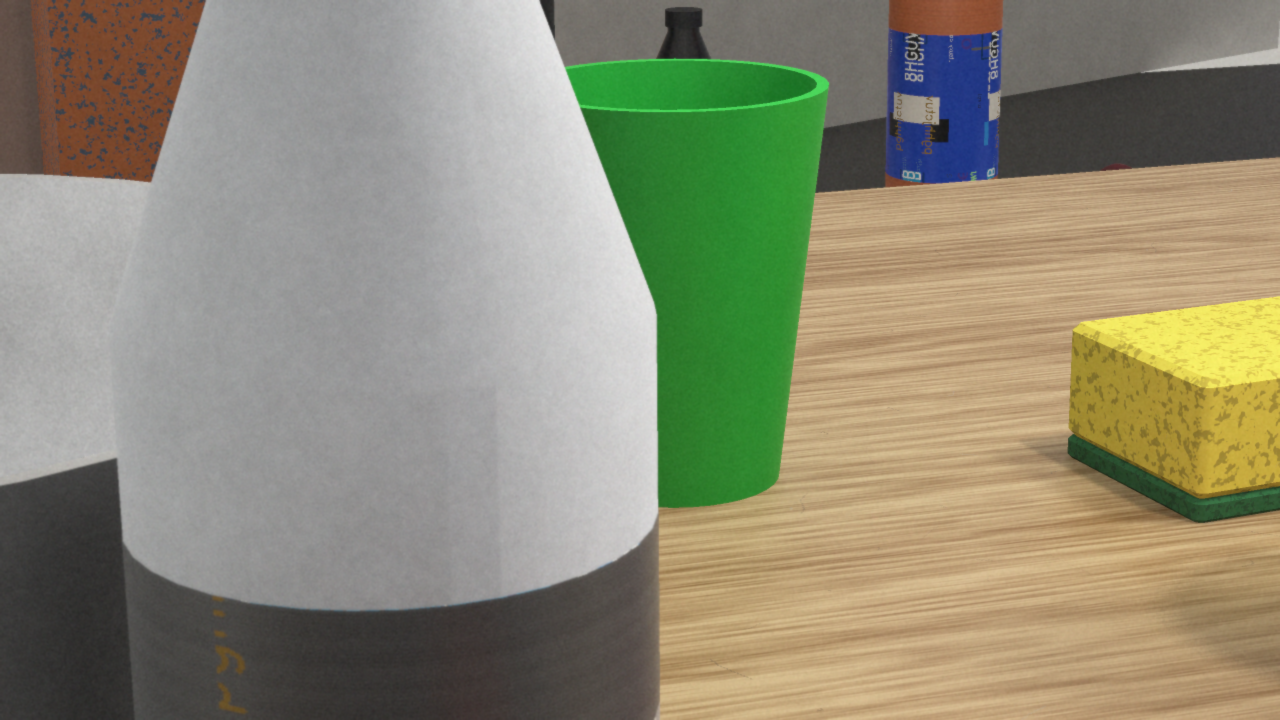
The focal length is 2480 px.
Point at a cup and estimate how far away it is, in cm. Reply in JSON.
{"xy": [714, 249], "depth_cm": 59.8}
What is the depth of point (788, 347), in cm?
62.6
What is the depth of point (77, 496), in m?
0.296
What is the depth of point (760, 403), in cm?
62.2
